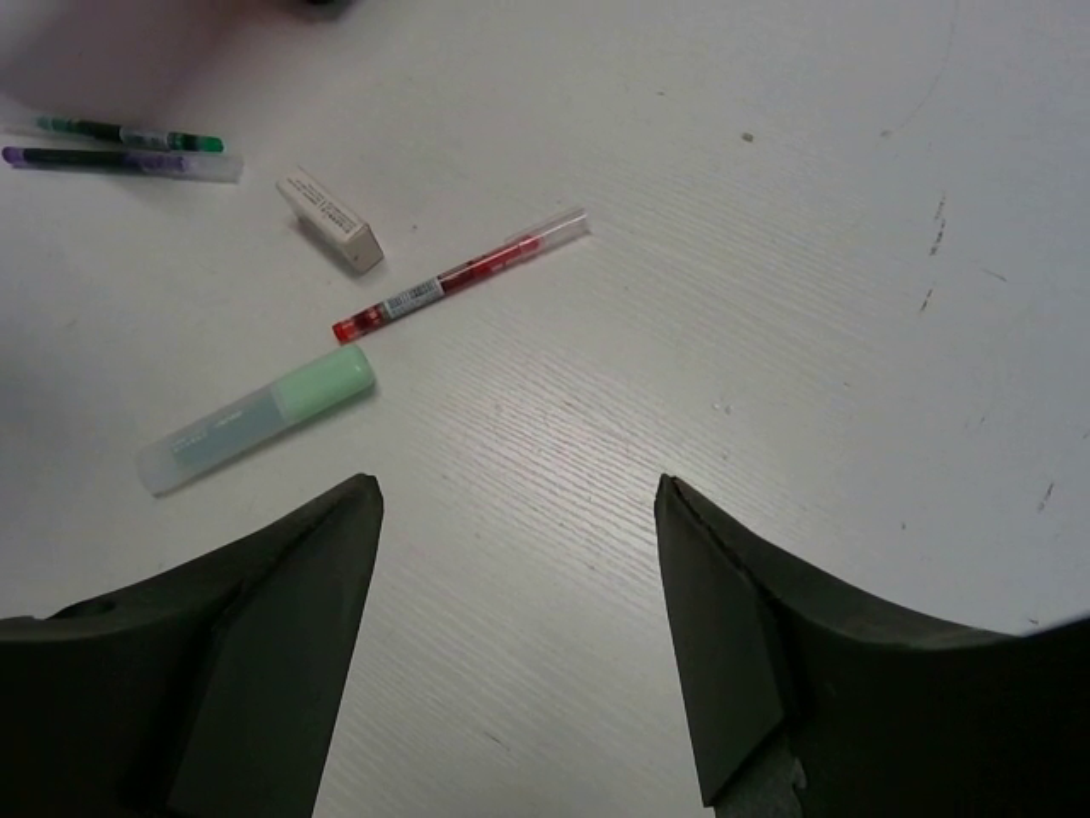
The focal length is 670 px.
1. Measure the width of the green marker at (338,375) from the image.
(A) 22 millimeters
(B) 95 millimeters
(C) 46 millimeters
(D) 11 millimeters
A
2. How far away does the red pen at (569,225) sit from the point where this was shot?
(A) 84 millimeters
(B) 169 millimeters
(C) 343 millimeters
C
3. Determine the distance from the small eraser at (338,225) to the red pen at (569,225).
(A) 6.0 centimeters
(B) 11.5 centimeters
B
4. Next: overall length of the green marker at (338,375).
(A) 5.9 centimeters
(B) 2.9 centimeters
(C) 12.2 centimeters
C
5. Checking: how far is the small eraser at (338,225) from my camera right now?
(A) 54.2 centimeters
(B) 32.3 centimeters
B
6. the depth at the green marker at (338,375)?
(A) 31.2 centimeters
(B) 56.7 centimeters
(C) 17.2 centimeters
A
